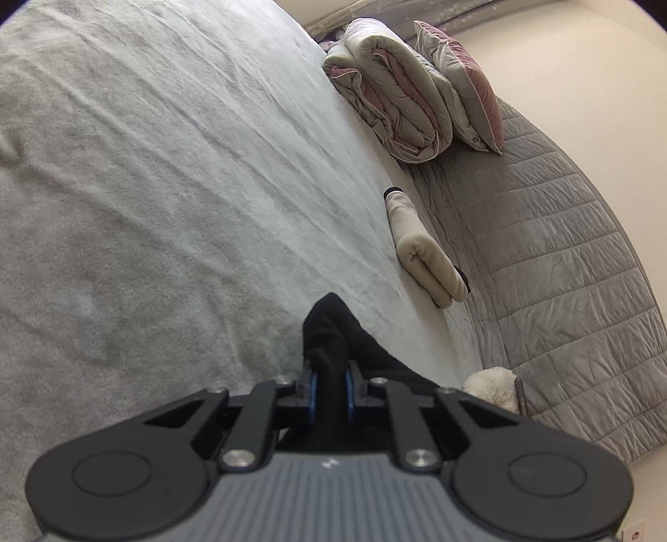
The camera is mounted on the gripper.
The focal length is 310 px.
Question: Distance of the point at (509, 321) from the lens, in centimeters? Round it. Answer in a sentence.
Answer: It's roughly 73 centimeters from the lens.

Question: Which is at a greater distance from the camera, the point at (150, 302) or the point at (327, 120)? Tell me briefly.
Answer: The point at (327, 120).

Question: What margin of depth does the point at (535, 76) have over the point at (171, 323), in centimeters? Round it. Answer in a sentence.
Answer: It's 99 centimeters deeper.

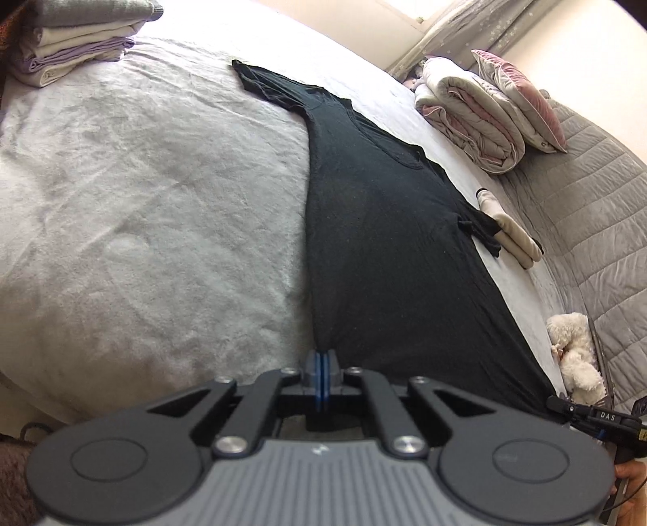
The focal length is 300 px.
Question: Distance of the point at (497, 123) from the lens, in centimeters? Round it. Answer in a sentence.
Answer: It's roughly 95 centimeters from the lens.

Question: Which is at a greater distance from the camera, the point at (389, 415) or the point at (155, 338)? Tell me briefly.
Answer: The point at (155, 338).

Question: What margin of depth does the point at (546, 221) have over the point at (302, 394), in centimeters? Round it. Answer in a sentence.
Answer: It's 80 centimeters deeper.

